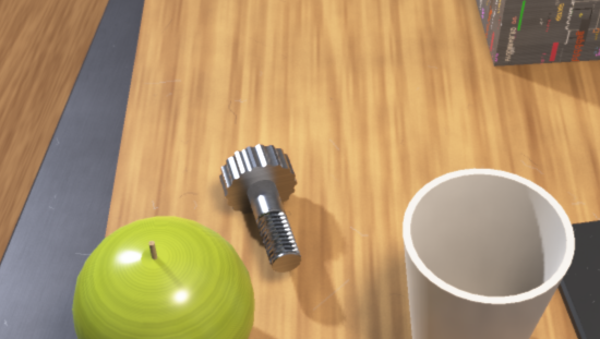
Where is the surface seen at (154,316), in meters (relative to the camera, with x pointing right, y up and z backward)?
(-0.060, -0.061, -0.428)

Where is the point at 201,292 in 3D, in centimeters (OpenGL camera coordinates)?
(-4.2, -5.2, -43.5)

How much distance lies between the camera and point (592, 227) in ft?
1.744

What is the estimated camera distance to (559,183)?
56.1 centimetres

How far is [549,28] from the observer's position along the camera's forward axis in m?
0.600

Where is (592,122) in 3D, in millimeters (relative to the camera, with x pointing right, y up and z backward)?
(165, 27, -590)

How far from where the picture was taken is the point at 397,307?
0.511 m

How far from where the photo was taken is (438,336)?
17.52 inches

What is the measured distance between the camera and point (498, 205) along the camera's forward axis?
0.459 metres

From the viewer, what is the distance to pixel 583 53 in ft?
2.026

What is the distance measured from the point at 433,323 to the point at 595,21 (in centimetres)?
24.6

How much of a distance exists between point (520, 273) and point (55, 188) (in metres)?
0.256

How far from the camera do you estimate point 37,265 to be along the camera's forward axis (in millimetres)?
533

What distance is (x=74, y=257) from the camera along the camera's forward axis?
1.757 feet
